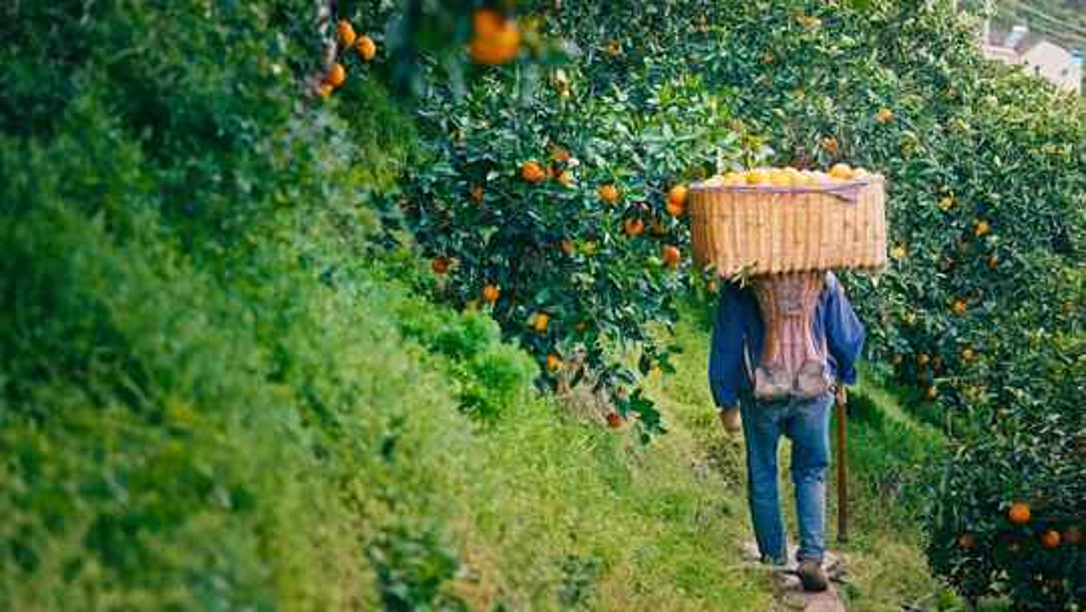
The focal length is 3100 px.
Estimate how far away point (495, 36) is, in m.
5.793
